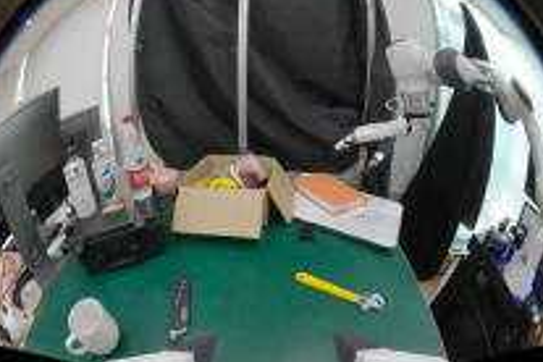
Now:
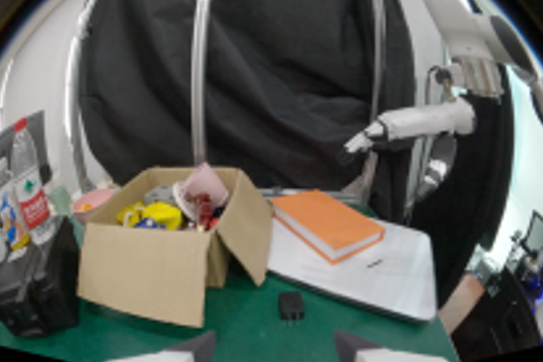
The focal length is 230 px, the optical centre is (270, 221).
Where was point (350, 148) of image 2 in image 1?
[336, 147]
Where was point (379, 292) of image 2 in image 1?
[359, 230]
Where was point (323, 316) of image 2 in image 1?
[325, 241]
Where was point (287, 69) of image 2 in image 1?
[303, 86]
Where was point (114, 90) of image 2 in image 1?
[170, 95]
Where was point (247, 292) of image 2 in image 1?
[280, 228]
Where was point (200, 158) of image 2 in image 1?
[243, 149]
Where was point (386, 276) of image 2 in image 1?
[366, 223]
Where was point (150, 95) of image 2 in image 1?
[202, 102]
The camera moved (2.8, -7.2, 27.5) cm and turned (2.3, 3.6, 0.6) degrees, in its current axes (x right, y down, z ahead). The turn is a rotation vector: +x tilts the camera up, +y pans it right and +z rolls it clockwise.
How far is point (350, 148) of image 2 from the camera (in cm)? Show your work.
In image 1: (336, 147)
Lens distortion: too large to triangulate
Depth by eye ≈ 25.9 cm
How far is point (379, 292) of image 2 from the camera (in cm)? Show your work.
In image 1: (359, 230)
Lens distortion: too large to triangulate
Depth by eye ≈ 34.2 cm
